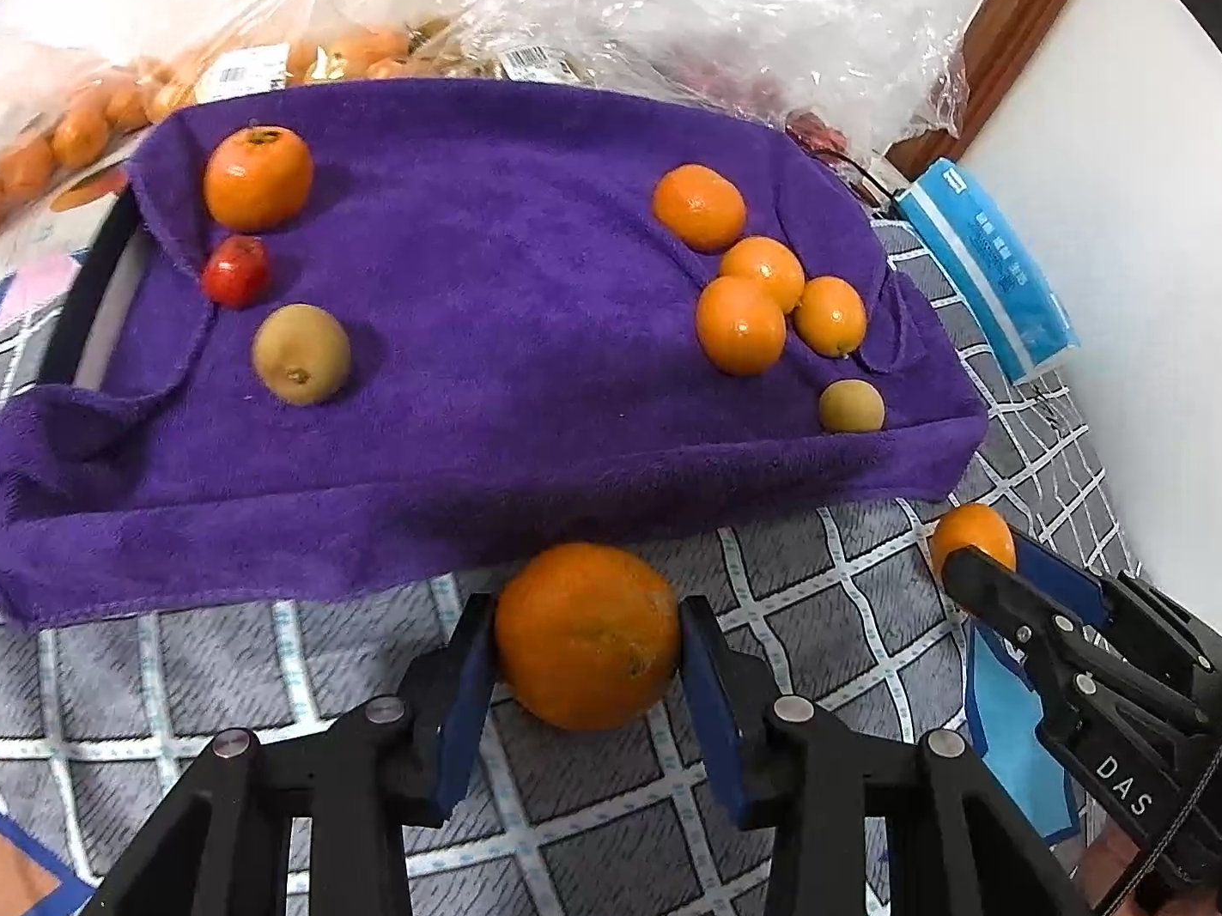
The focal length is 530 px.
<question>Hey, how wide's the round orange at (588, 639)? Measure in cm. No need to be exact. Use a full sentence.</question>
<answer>The breadth of the round orange at (588, 639) is about 4 cm.</answer>
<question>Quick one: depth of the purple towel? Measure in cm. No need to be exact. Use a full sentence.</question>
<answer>Seen from the camera, the purple towel lies at a depth of 16 cm.</answer>
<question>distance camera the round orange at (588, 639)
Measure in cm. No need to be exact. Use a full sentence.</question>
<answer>Looking through the camera, the round orange at (588, 639) is about 10 cm away.</answer>
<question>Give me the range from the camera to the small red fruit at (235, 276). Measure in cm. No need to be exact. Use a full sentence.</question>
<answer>From where the picture was taken, the small red fruit at (235, 276) is about 13 cm away.</answer>
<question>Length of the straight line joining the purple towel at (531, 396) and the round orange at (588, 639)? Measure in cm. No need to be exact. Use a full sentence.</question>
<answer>From the purple towel at (531, 396) to the round orange at (588, 639) it is 8 cm.</answer>
